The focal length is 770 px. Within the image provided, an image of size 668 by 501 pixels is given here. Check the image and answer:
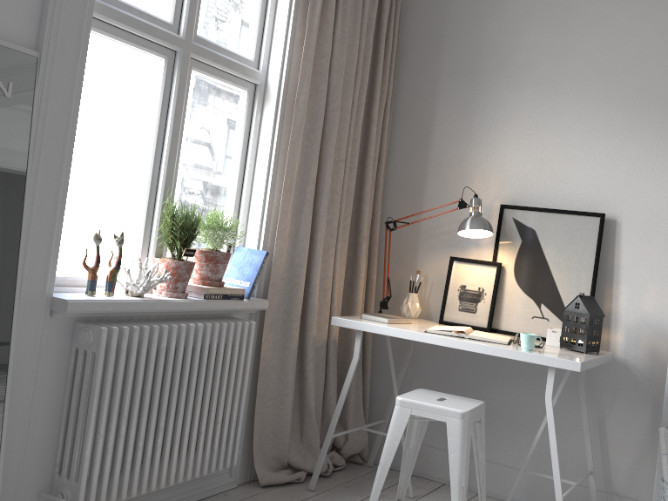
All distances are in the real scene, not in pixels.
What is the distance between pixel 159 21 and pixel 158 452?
1571 millimetres

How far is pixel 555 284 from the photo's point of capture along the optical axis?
3548 mm

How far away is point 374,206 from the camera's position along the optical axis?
157 inches

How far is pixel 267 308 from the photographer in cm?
335

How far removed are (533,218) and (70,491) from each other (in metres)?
2.30

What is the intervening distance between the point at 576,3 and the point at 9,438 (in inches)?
119

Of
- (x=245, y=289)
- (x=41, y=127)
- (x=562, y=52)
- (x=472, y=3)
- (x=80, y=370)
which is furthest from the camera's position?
(x=472, y=3)

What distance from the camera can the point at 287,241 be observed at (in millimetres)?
3418

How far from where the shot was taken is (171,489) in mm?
3077

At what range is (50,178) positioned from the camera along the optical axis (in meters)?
2.38

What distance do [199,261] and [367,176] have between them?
1.11m

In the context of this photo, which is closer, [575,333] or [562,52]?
[575,333]

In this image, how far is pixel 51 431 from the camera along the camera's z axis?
8.35 ft

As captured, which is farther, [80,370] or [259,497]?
[259,497]

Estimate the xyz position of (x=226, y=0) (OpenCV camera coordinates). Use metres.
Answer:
(-0.45, -1.04, 3.20)

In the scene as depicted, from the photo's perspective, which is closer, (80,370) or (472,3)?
(80,370)

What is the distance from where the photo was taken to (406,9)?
409 cm

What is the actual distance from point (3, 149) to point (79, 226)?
52cm

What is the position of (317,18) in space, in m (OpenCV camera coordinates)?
(-0.07, -1.02, 3.36)

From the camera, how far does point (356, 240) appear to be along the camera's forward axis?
3.85 meters

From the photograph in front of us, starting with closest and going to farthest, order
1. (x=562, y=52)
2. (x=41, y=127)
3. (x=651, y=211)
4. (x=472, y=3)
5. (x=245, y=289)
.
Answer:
(x=41, y=127) → (x=245, y=289) → (x=651, y=211) → (x=562, y=52) → (x=472, y=3)

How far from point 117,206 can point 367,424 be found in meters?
1.67

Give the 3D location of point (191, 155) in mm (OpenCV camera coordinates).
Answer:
(-577, -385, 3125)
